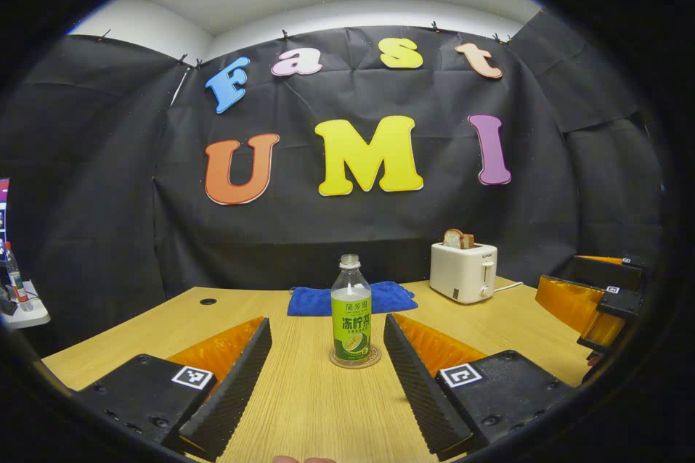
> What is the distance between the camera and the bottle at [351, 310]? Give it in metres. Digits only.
0.285
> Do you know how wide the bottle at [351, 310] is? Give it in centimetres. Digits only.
5.3
